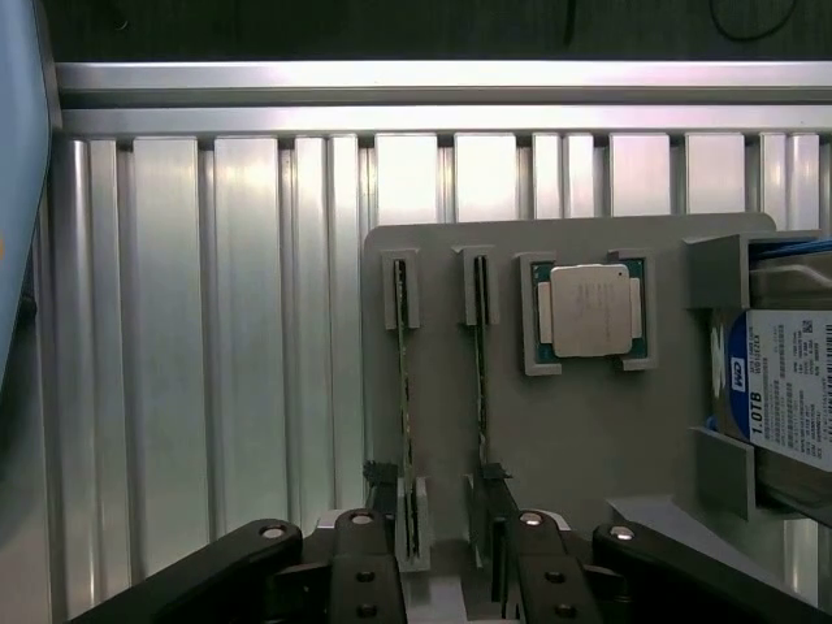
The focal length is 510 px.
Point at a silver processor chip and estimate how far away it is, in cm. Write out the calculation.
Pixel: (590, 293)
Endpoints: (590, 265), (593, 356)
Size in the image = sqrt((593 - 590)^2 + (356 - 265)^2) = 91 px
Physical size ≈ 4.3 cm
Depth = focal length * physical size / size in the image = 510 * 4.3 / 91 = 24.1 cm
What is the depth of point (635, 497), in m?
0.256
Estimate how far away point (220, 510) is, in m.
0.256
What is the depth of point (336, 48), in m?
1.090
